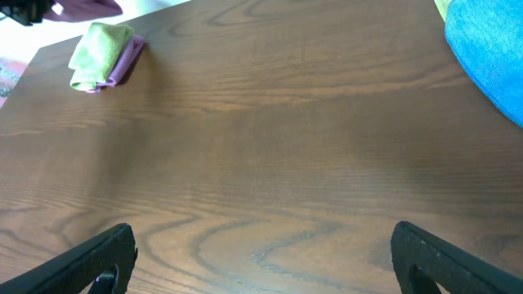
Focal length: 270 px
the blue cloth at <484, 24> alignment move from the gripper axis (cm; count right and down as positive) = (+28, -7)
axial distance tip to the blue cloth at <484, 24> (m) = 0.30
